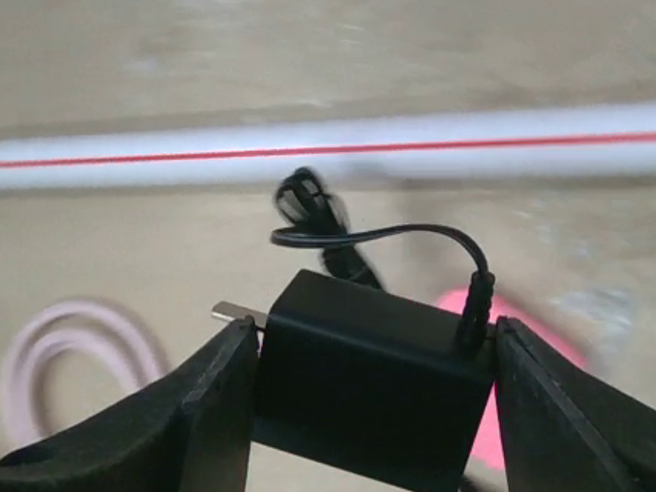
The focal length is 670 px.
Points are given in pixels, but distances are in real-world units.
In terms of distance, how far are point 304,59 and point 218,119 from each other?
5.0 centimetres

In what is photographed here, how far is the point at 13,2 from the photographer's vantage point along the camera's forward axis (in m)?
0.351

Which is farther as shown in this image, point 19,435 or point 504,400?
point 19,435

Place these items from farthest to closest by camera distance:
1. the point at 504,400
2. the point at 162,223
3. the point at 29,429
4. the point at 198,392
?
1. the point at 29,429
2. the point at 162,223
3. the point at 504,400
4. the point at 198,392

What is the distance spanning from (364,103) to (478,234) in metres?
0.072

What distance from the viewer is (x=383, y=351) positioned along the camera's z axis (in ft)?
0.440

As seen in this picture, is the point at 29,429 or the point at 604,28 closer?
the point at 604,28

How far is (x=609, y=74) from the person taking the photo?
236 mm

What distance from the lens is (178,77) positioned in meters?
0.315

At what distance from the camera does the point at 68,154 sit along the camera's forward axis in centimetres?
31.4

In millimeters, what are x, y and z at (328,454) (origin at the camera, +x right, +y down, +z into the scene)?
(0, 45, 147)

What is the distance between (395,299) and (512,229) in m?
0.127

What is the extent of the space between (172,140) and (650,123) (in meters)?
0.191

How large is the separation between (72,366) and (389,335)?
0.273 metres

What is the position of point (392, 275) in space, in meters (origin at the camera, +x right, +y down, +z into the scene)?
(0.028, 0.012, 0.281)

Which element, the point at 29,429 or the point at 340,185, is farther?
the point at 29,429

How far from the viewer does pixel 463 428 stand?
0.137 meters

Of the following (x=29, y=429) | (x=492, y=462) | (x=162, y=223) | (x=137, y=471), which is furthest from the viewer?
(x=29, y=429)

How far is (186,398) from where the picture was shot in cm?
9.9

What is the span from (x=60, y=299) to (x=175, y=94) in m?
0.127

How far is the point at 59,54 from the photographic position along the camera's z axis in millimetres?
342

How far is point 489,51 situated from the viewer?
0.832 ft

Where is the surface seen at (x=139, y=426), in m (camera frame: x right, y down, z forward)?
(-0.024, 0.023, 0.088)
